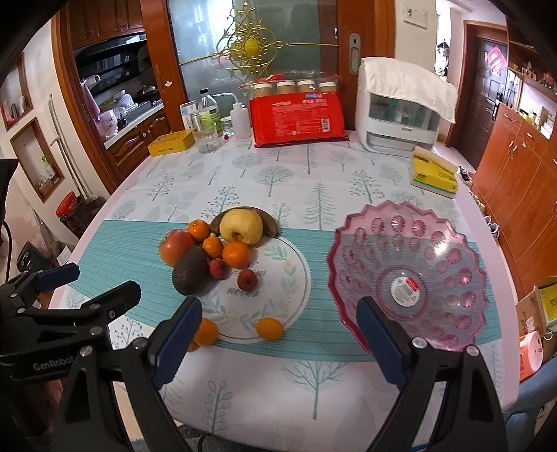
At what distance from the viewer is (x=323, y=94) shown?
512 millimetres

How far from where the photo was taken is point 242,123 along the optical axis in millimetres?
628

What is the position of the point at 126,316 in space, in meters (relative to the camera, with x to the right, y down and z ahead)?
(-0.276, 0.141, 0.293)

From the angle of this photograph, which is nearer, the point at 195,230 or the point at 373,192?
the point at 195,230

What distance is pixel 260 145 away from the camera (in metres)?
0.590

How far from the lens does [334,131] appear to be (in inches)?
22.63

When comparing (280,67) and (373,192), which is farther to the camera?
(280,67)

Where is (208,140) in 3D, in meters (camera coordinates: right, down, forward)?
(-0.225, -0.314, 0.599)

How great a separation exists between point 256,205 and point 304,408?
1.237 ft

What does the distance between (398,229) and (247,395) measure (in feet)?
1.140

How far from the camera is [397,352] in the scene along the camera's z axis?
6.8 cm

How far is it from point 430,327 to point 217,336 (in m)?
0.313

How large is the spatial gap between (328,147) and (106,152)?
1.368m

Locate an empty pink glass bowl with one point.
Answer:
(407, 275)

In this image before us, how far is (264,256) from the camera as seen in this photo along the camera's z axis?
0.359 meters

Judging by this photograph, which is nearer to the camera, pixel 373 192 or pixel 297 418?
pixel 297 418

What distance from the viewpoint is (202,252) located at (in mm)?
322

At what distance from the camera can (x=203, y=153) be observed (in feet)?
2.046
